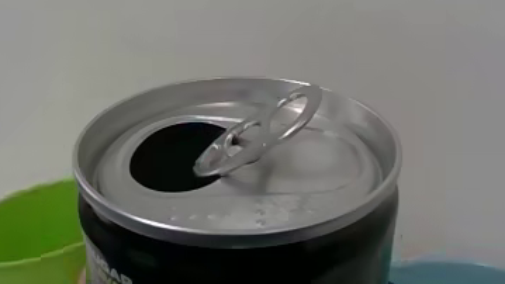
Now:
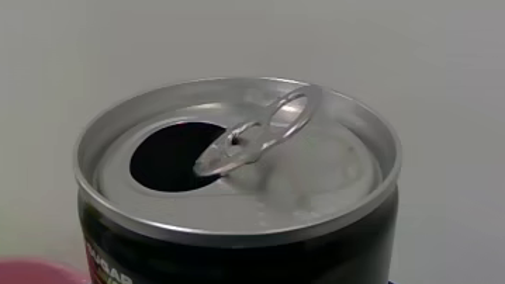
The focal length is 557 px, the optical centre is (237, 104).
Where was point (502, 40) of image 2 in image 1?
out of view
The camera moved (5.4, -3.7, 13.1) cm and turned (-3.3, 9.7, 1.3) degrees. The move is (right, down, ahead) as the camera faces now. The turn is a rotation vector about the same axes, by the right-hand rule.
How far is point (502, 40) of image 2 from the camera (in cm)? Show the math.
In image 1: out of view, so can't triangulate
Estimated depth ≈ 24.9 cm
